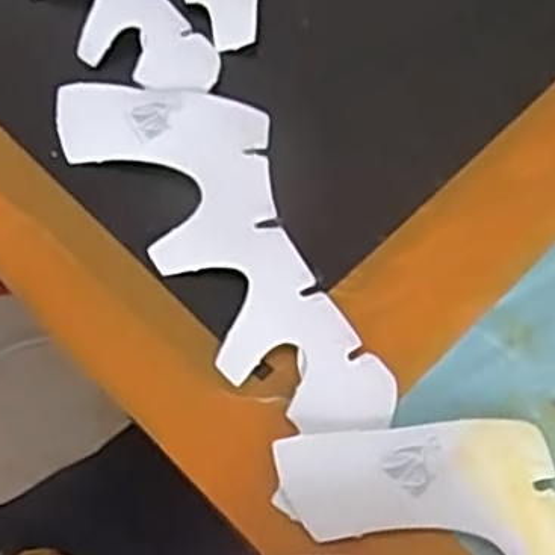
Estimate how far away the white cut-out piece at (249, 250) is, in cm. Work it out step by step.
Edge pixels: (125, 86), (373, 428)
Actual size ≈ 17.5 cm
Size in the image = √((373 − 125)² + (428 − 86)²) = 422 px
Focal length ≈ 900 px
Distance = focal length × actual size / size in the image = 900 × 17.5 / 422 = 37.3 cm
